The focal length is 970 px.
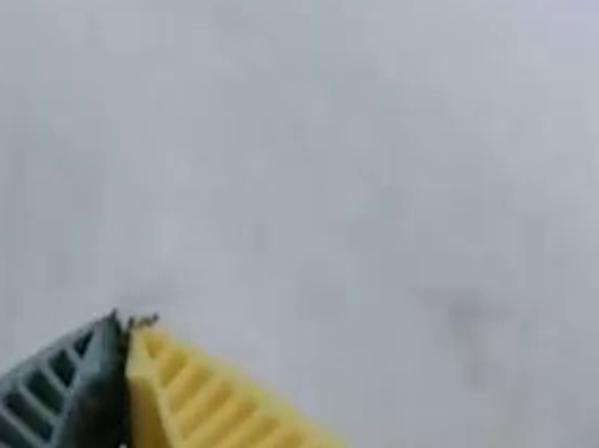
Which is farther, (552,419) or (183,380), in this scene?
(552,419)

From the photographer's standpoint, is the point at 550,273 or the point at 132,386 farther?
the point at 550,273

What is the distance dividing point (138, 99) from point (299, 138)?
31 millimetres

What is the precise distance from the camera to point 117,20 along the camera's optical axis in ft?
0.590

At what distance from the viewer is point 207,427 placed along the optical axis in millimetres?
106

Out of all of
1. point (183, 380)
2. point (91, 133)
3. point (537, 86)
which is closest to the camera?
point (183, 380)

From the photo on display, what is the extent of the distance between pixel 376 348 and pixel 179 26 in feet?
0.231

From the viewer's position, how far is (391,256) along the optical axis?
18.3cm

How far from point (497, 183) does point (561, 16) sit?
0.130ft

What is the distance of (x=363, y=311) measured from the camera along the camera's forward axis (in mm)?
180

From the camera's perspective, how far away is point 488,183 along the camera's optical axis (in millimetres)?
192

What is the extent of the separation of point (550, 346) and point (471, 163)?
0.119 feet

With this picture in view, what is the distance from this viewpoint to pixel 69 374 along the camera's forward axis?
0.383 ft

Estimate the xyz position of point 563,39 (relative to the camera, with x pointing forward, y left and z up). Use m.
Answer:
(0.203, -0.053, 0.038)

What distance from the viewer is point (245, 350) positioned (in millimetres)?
173

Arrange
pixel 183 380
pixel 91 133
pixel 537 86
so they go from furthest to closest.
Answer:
pixel 537 86
pixel 91 133
pixel 183 380

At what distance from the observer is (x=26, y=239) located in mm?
167

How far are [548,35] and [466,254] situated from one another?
0.164ft

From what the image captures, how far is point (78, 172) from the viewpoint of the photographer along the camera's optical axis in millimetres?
172

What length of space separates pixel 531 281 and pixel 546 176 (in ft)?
0.069

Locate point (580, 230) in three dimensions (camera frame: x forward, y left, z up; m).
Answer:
(0.194, -0.053, -0.001)

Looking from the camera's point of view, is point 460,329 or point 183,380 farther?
point 460,329

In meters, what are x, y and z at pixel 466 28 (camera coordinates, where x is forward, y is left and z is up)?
(0.198, -0.033, 0.039)
